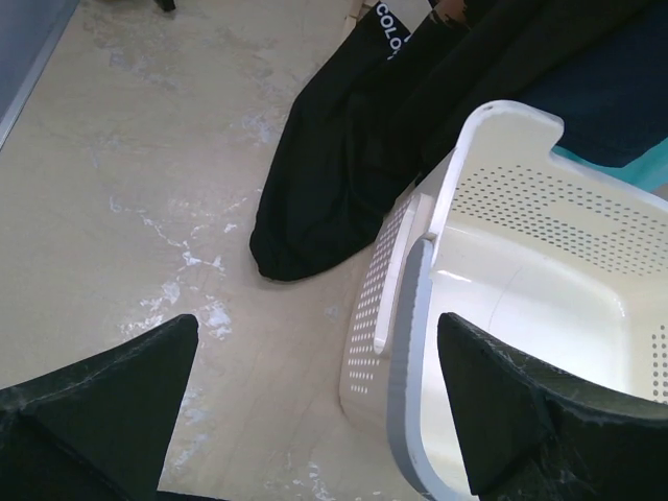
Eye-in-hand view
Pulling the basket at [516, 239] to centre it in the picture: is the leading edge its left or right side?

Left

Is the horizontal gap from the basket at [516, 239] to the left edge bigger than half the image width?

Yes

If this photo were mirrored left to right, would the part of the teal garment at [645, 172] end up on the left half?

Yes

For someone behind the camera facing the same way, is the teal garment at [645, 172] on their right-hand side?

Yes

